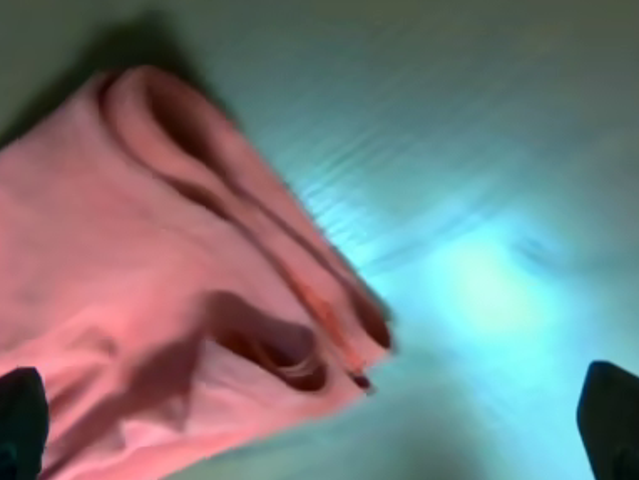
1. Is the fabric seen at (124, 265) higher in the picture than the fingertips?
Yes.
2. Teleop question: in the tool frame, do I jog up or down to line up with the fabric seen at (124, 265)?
Shift down.
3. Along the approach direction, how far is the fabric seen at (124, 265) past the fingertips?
About 0.112 meters along the axis.
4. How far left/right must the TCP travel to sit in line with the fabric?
Roughly 0.073 meters left for the fabric.
